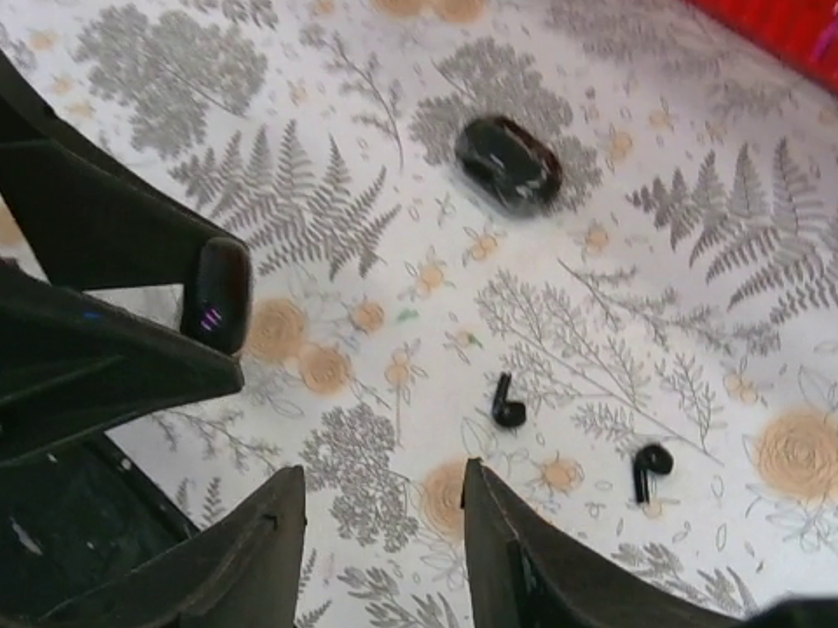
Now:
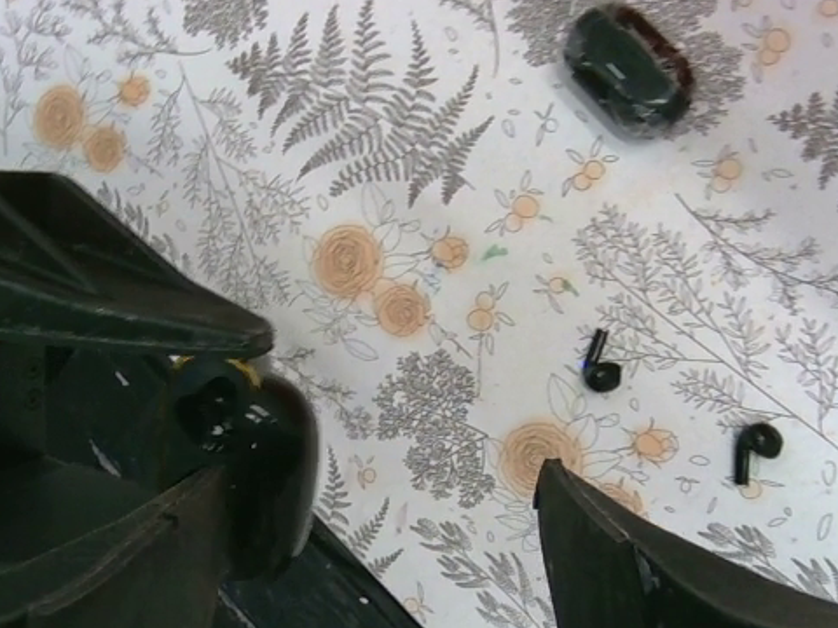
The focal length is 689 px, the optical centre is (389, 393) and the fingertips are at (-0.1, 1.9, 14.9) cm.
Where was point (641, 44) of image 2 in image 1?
[516, 141]
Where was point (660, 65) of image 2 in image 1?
[533, 155]
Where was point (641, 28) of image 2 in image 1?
[515, 130]
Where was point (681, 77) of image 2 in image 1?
[550, 164]
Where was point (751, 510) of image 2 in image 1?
[655, 528]
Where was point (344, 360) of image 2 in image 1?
[272, 419]
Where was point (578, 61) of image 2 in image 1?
[467, 155]
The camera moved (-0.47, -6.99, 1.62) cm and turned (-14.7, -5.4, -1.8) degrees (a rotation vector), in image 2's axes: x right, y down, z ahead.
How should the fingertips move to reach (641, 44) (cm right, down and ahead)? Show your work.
Same point in image 1: (516, 141)
Lens distortion: small
With the camera's turn undone = (516, 141) rotated by (14.7, 5.4, 1.8) degrees = (621, -90)
Parallax in y = -90 - 44 = -134 px
Pixels from centre = -90 - 393 = -483 px
Depth = (focal length * move down - pixels from centre * move ahead) / parallax = (689 * (-6.99) - (-483) * 1.62) / (-134) = (-4816.11 - (-782.46)) / (-134) = -4033.65 / (-134) = 30.1 cm
Right of the camera ≈ 11.1 cm
Down from the camera ≈ -15.5 cm
Offset = (right, down, depth) - fingertips = (11.1, -15.5, 30.1) - (-0.1, 1.9, 14.9) = (11.2, -17.4, 15.2) cm
If I closed now, would that point be between the fingertips? no
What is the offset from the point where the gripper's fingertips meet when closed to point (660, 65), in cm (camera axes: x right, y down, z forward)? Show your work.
Same point in image 1: (533, 155)
Lens distortion: small
With the camera's turn undone = (533, 155) rotated by (14.7, 5.4, 1.8) degrees = (640, -71)
Parallax in y = -71 - 65 = -136 px
Pixels from centre = -71 - 393 = -464 px
Depth = (focal length * move down - pixels from centre * move ahead) / parallax = (689 * (-6.99) - (-464) * 1.62) / (-136) = (-4816.11 - (-751.68)) / (-136) = -4064.43 / (-136) = 29.9 cm
Right of the camera ≈ 11.9 cm
Down from the camera ≈ -14.4 cm
Offset = (right, down, depth) - fingertips = (11.9, -14.4, 29.9) - (-0.1, 1.9, 14.9) = (12.0, -16.3, 15.0) cm
If I closed now, would that point be between the fingertips? no
